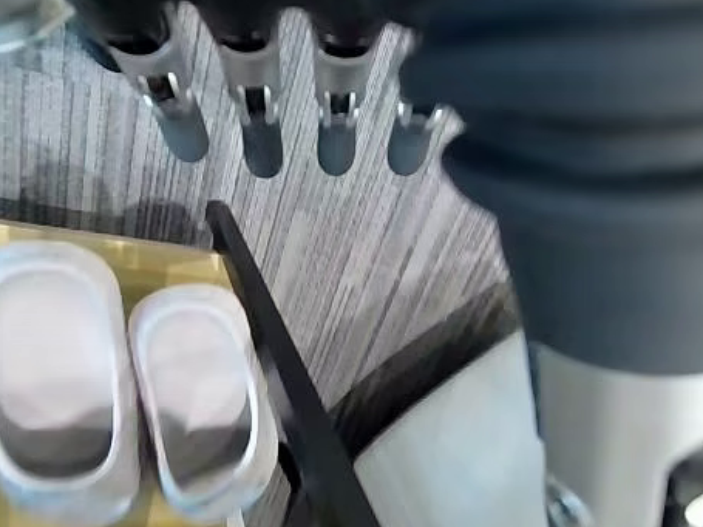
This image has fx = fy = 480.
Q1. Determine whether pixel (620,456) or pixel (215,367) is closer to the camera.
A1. pixel (620,456)

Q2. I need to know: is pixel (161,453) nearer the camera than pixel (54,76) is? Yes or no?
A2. Yes.

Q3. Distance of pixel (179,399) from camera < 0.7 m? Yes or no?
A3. Yes.

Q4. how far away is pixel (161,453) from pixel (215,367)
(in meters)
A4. 0.069

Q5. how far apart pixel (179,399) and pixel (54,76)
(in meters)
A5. 0.417

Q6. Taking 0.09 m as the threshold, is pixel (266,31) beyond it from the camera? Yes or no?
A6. Yes.

